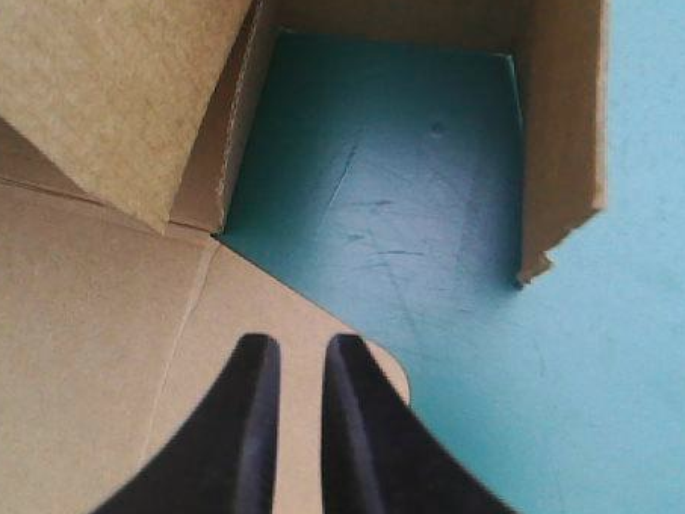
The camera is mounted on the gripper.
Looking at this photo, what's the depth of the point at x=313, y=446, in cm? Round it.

Maybe 30 centimetres.

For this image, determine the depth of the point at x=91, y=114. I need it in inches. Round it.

Roughly 7 inches from the viewpoint.

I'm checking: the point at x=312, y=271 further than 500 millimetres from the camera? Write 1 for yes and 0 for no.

0

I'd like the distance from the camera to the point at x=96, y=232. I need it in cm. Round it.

The camera is 33 centimetres from the point at x=96, y=232.

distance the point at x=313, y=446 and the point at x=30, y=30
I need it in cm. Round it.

That's roughly 20 centimetres.

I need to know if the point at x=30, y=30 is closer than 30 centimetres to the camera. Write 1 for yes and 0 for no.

1

